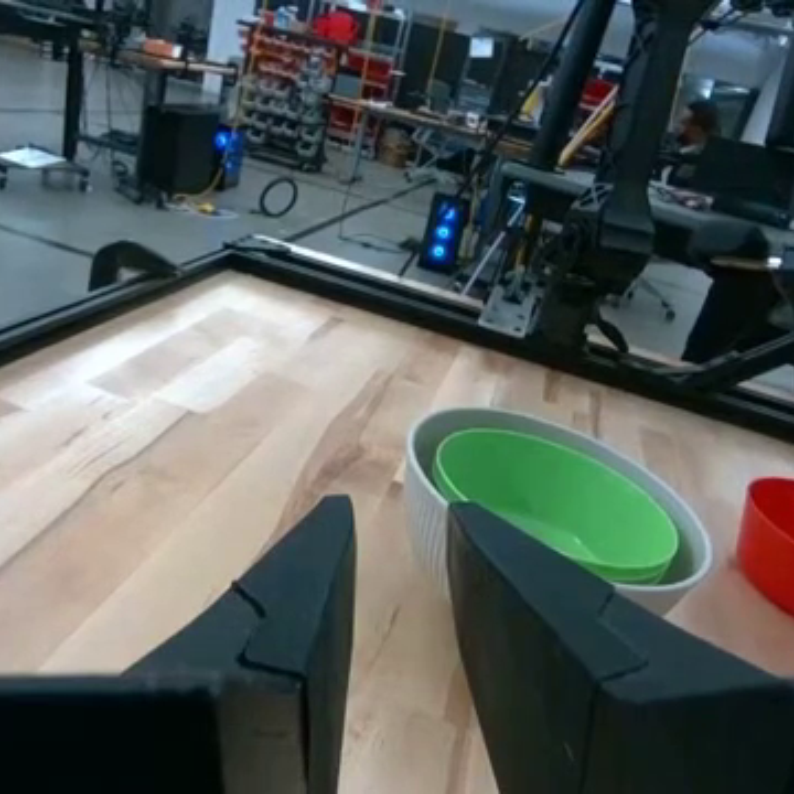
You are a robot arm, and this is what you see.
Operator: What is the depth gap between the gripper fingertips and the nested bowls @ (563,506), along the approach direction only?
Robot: 271 mm
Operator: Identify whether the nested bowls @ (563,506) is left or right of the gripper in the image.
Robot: right
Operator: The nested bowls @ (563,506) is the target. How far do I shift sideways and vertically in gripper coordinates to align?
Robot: 119 mm right, then 139 mm down
